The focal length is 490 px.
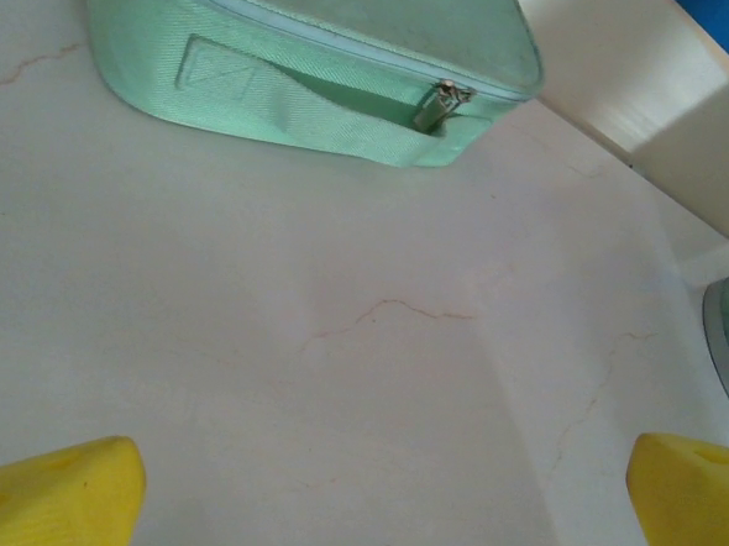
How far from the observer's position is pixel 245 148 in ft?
0.915

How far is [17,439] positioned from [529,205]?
37.2cm

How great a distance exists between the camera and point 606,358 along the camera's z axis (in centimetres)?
38.1

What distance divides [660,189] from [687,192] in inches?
1.56

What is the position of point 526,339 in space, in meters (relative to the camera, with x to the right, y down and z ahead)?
(0.115, 0.047, 0.341)

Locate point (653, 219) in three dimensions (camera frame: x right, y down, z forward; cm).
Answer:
(32.1, -6.0, 52.9)

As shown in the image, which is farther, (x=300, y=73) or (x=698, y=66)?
(x=698, y=66)

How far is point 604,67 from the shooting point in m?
0.495

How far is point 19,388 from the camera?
18.2 cm

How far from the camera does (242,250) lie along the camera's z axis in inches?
9.95

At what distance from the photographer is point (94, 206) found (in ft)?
0.731

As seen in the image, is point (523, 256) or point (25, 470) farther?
point (523, 256)

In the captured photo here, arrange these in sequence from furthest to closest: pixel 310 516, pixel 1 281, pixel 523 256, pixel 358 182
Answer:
pixel 523 256
pixel 358 182
pixel 310 516
pixel 1 281

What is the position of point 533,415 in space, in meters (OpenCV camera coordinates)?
(0.111, 0.094, 0.314)

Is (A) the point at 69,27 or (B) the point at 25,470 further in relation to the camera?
(A) the point at 69,27

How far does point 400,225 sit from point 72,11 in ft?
0.703

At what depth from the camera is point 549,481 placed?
299 millimetres

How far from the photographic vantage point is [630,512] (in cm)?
32.7

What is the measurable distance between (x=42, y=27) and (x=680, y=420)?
1.702 feet

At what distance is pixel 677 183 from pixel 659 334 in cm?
27.4

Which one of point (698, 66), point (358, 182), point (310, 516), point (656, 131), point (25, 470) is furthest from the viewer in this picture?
point (656, 131)

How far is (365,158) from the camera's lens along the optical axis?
1.074 ft

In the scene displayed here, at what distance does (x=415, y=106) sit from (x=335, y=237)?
0.284 ft
